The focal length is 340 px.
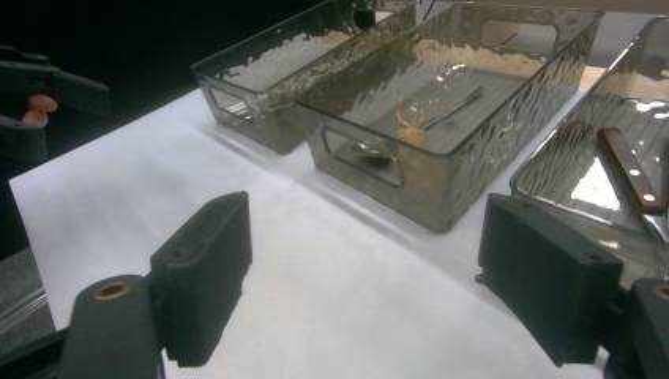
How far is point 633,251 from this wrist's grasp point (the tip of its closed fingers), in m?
0.129

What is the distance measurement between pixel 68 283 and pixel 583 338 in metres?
0.361

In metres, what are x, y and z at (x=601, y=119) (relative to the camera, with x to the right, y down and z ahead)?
(0.231, -0.061, 0.293)

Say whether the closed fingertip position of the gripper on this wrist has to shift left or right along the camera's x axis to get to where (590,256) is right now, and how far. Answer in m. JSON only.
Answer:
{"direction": "right", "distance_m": 0.041}

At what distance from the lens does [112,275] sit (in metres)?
0.289

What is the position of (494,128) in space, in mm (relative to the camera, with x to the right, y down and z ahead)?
(112, -43, 239)

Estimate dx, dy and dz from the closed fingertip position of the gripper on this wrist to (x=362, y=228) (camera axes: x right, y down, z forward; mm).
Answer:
(14, 24, 166)

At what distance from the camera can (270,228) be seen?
29.7 cm

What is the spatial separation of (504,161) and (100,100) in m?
0.336

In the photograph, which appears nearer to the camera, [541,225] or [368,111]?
[541,225]

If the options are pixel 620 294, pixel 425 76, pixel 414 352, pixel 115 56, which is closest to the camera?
pixel 620 294

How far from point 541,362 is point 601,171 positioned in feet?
0.567

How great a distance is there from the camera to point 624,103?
0.329m

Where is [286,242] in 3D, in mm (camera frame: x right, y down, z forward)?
(-39, 43, 282)

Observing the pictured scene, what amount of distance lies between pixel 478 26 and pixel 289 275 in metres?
0.359

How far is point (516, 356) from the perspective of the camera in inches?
7.45

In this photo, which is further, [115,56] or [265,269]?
[115,56]

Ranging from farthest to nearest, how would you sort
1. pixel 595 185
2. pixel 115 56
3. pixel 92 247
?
1. pixel 115 56
2. pixel 92 247
3. pixel 595 185

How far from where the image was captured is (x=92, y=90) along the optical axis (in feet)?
0.898

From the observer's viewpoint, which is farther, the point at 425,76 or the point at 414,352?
the point at 425,76

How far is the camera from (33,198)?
0.401 metres

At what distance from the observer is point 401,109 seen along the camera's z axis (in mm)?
391

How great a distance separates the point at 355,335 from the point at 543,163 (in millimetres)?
158

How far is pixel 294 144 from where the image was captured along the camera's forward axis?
374mm

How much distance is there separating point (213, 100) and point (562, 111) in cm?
37.9

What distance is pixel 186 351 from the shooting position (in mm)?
68

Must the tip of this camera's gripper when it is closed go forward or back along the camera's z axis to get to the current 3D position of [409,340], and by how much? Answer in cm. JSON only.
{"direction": "forward", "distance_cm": 9.4}
